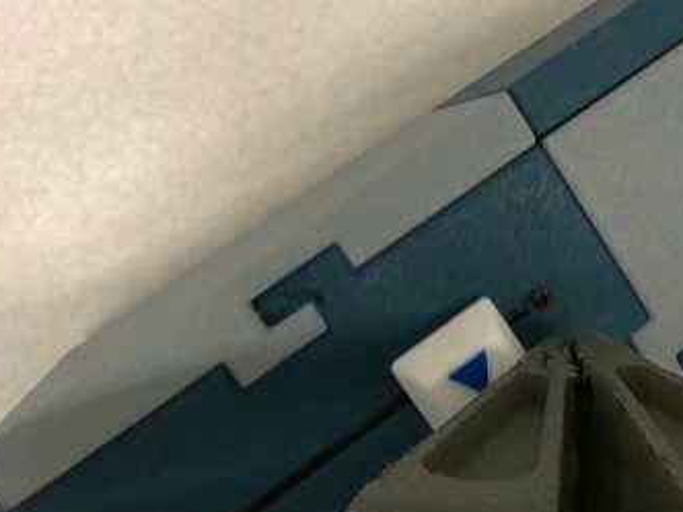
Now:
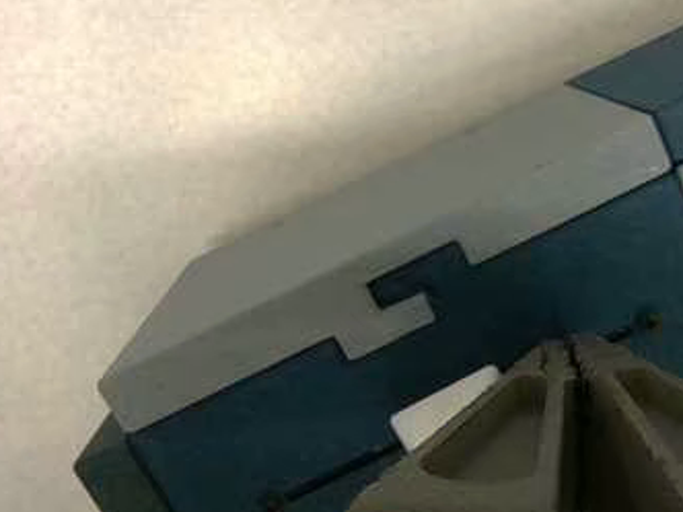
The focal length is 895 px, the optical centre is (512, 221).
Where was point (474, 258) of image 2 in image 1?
[356, 259]
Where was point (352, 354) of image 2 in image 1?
[244, 381]
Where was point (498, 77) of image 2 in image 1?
[363, 121]
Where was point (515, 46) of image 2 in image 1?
[374, 88]
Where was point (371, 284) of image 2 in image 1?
[255, 301]
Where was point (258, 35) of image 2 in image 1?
[110, 113]
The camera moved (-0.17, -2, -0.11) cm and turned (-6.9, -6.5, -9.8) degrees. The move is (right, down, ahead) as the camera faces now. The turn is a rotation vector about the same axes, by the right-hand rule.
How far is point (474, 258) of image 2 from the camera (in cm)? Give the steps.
Same point in image 1: (356, 259)
Lens distortion: small
Corrected for the turn = (356, 259) rotated by (6.9, 6.5, 9.8) degrees = (463, 133)
Disparity in y = 133 - 258 = -125 px
Pixels from centre = 133 - 221 = -88 px
Depth = (focal length * move down - pixels from centre * move ahead) / disparity = (895 * (-2) - (-88) * (-0.11)) / (-125) = (-1790 - 9.68) / (-125) = -1799.68 / (-125) = 14.4 cm
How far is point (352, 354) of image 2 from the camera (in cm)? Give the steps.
Same point in image 1: (244, 381)
Lens distortion: small
Corrected for the turn = (244, 381) rotated by (6.9, 6.5, 9.8) degrees = (340, 232)
Disparity in y = 232 - 354 = -122 px
Pixels from centre = 232 - 221 = 11 px
Depth = (focal length * move down - pixels from centre * move ahead) / disparity = (895 * (-2) - 11 * (-0.11)) / (-122) = (-1790 - (-1.21)) / (-122) = -1788.79 / (-122) = 14.7 cm
